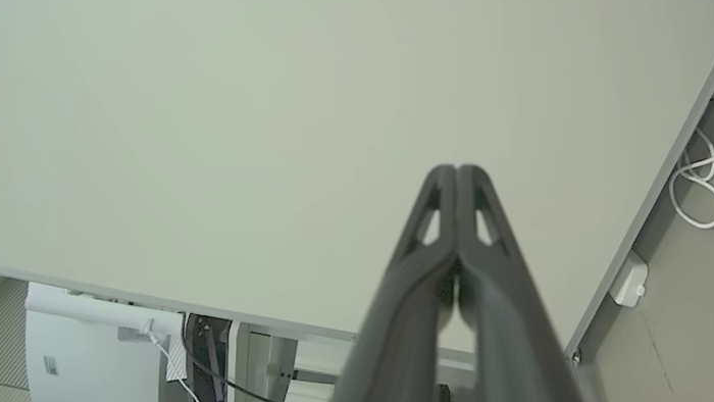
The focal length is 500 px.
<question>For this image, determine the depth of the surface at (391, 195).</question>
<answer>~83.8 centimetres</answer>
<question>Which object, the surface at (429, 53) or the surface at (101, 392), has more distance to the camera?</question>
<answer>the surface at (101, 392)</answer>
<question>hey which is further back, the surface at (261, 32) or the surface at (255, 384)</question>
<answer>the surface at (255, 384)</answer>
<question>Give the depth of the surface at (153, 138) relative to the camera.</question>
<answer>~83.9 centimetres</answer>
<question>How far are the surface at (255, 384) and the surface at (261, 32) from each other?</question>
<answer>~95.3 centimetres</answer>
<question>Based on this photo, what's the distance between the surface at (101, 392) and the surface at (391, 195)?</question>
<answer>~112.1 centimetres</answer>
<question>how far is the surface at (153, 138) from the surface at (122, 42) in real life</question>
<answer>~15.2 centimetres</answer>
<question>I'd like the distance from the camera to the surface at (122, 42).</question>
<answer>~75.3 centimetres</answer>
